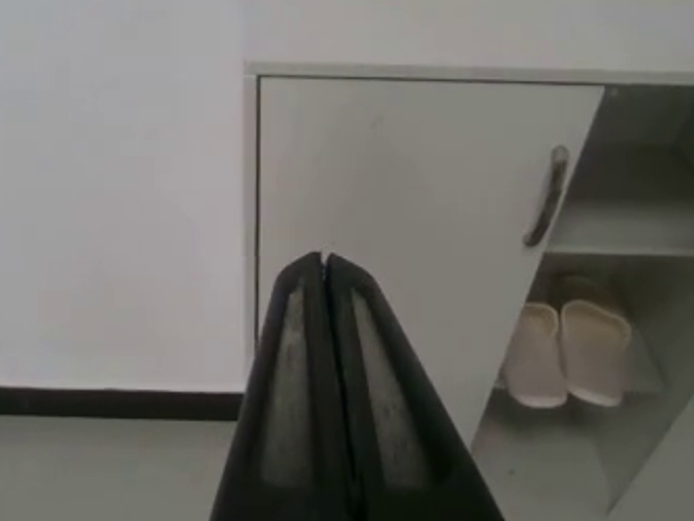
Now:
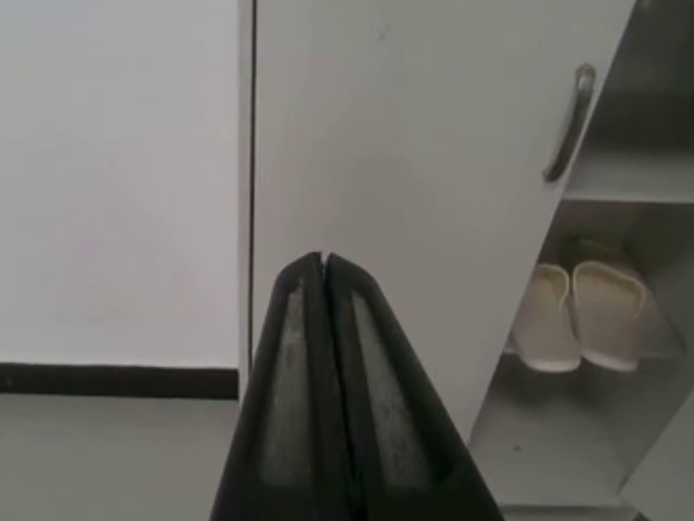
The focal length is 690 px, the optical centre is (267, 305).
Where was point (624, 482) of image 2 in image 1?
[612, 506]
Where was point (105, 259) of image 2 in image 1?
[119, 293]
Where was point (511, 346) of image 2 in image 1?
[501, 382]
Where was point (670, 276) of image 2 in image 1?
[654, 313]
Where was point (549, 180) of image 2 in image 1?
[529, 245]
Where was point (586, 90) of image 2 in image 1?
[562, 165]
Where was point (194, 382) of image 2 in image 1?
[202, 405]
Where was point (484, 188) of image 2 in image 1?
[471, 250]
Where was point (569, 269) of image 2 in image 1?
[558, 308]
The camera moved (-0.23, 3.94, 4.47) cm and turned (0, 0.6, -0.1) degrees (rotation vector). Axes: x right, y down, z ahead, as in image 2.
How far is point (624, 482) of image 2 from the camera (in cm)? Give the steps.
Same point in image 1: (612, 506)
Lens distortion: small
Without the rotation = (612, 506) rotated by (0, -0.6, 0.1) degrees = (603, 506)
Disparity in y = 506 - 482 = 24 px
Pixels from centre = 506 - 305 = 201 px
Depth = (focal length * move down - pixels from centre * move ahead) / disparity = (690 * 3.94 - 201 * 4.47) / 24 = (2718.6 - 898.47) / 24 = 1820.13 / 24 = 75.8 cm
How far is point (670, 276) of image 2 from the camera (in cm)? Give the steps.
Same point in image 1: (654, 313)
Lens distortion: small
Without the rotation = (654, 313) rotated by (0, -0.6, 0.1) degrees = (645, 314)
Disparity in y = 314 - 276 = 38 px
Pixels from centre = 314 - 305 = 9 px
Depth = (focal length * move down - pixels from centre * move ahead) / disparity = (690 * 3.94 - 9 * 4.47) / 38 = (2718.6 - 40.23) / 38 = 2678.37 / 38 = 70.5 cm
